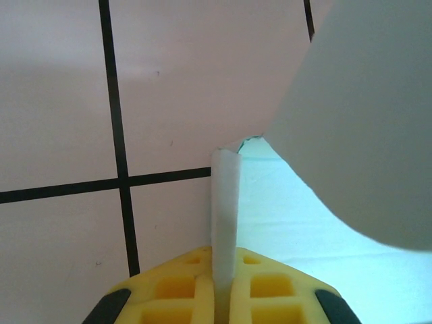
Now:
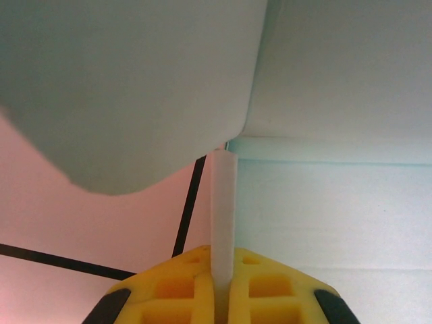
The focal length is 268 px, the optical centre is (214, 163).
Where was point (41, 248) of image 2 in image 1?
out of view
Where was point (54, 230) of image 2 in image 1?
out of view
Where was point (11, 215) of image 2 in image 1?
out of view
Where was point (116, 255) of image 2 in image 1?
out of view
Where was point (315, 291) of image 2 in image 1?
on the gripper
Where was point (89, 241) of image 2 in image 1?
out of view
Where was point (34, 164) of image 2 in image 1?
out of view
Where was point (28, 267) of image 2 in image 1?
out of view
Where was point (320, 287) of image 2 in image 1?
on the gripper
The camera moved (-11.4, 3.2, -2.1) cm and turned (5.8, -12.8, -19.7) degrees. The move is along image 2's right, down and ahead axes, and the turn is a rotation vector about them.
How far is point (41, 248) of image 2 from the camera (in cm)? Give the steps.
Same point in image 1: out of view, so can't triangulate
Depth ≈ 10.6 cm
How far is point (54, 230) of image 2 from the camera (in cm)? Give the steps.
Same point in image 1: out of view, so can't triangulate
Depth ≈ 10.7 cm
